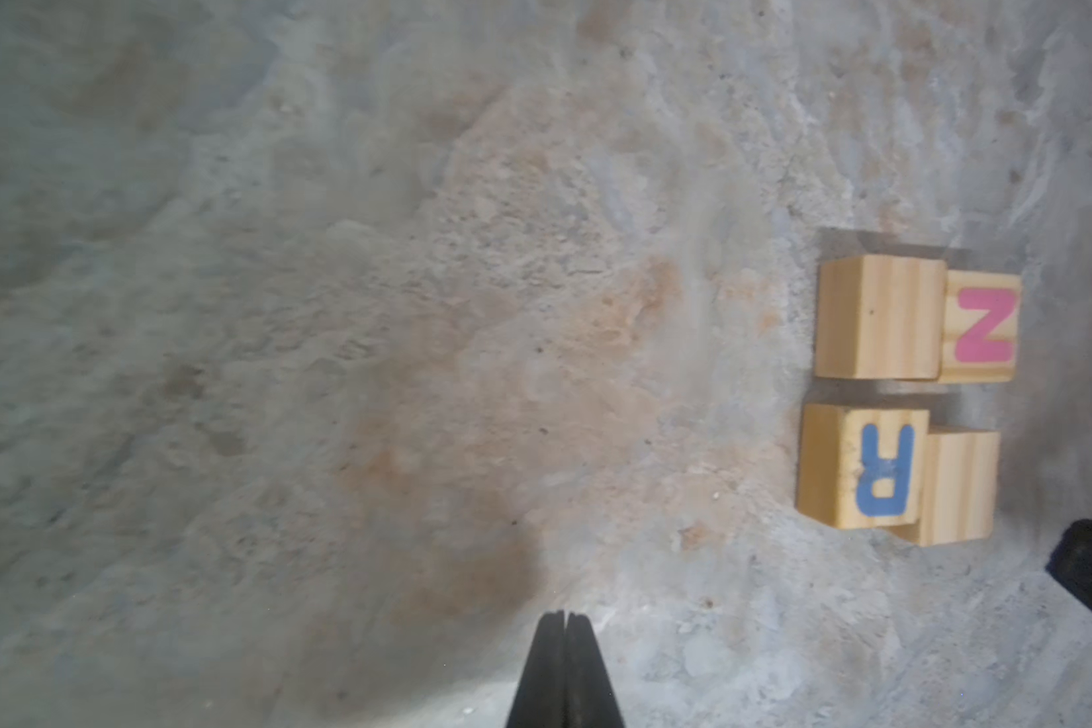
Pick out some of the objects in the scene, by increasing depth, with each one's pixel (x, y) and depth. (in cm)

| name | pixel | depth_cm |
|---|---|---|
| wooden letter block | [879, 316] | 11.7 |
| wooden letter block | [859, 467] | 11.8 |
| wooden letter block | [980, 324] | 12.6 |
| wooden letter block | [959, 489] | 13.0 |

